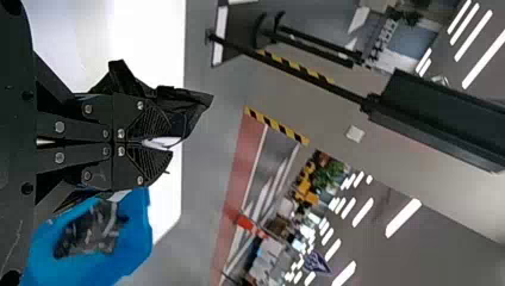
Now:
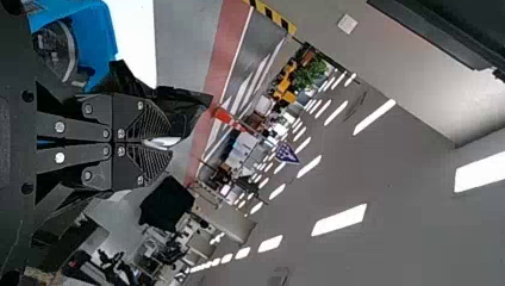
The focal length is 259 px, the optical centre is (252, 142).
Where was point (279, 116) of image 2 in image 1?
[303, 217]
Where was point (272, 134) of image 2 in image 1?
[298, 237]
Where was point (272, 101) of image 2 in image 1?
[294, 203]
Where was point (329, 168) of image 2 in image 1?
[366, 278]
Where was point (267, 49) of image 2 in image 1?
[284, 152]
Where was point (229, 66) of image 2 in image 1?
[249, 172]
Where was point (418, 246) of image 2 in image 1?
out of view
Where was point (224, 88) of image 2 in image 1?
[246, 193]
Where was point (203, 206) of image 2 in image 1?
out of view
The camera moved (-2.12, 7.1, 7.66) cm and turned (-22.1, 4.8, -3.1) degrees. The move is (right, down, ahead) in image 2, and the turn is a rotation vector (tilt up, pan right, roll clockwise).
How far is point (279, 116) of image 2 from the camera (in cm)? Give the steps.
Same point in image 1: (303, 217)
Lens distortion: small
With the camera's turn undone = (303, 217) rotated by (22.1, -4.8, 3.1) degrees = (278, 117)
Parallax in x = 278 - 279 = -1 px, too small to triangulate
Estimated depth ≈ 985.5 cm
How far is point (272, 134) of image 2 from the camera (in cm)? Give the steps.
Same point in image 1: (298, 237)
Lens distortion: small
With the camera's turn undone = (298, 237) rotated by (22.1, -4.8, 3.1) degrees = (271, 134)
Parallax in x = 271 - 272 = -1 px, too small to triangulate
Estimated depth ≈ 979.9 cm
